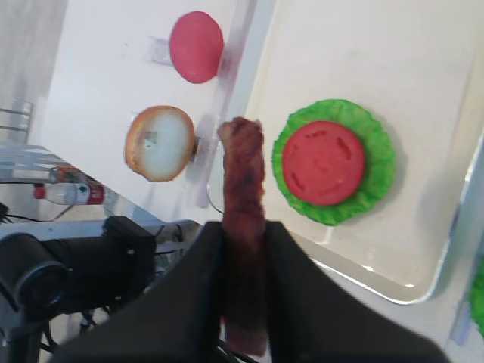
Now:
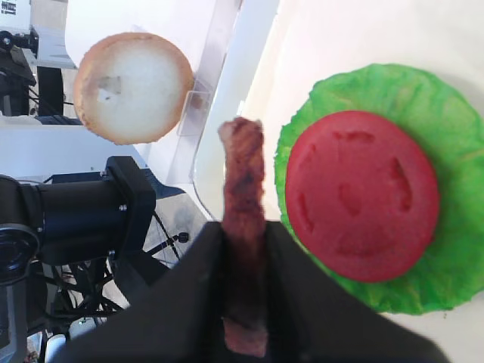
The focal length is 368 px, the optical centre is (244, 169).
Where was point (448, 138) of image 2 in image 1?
[359, 124]
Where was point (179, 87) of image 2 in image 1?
[187, 141]
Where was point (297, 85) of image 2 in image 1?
[273, 124]
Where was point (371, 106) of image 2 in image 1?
[321, 120]
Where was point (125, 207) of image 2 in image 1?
[132, 251]
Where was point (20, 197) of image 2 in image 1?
[46, 247]
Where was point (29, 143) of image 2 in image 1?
out of view
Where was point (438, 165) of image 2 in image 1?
[357, 137]
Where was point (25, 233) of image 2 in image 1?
[62, 269]
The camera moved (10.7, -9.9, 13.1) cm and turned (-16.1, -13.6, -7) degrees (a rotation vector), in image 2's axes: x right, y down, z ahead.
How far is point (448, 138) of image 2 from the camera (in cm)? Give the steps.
Match in image 1: (359, 124)
Lens distortion: small
With the camera's turn undone = (359, 124) rotated by (16.1, 13.6, 7) degrees = (492, 23)
Disparity in y = 23 − 138 = -115 px
Pixels from centre = 23 − 169 = -146 px
Depth = (focal length × move down − pixels from centre × move ahead) / disparity = (368 × (-9.9) − (-146) × 13.1) / (-115) = (-3643.2 − (-1912.6)) / (-115) = -1730.6 / (-115) = 15.0 cm
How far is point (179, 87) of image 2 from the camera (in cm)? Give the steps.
Match in image 1: (187, 141)
Lens distortion: small
With the camera's turn undone = (187, 141) rotated by (16.1, 13.6, 7) degrees = (285, 30)
Disparity in x = 285 − 179 = 106 px
Pixels from centre = 285 − 244 = 41 px
Depth = (focal length × move right − pixels from centre × move ahead) / disparity = (368 × 10.7 − 41 × 13.1) / 106 = (3937.6 − 537.1) / 106 = 3400.5 / 106 = 32.1 cm
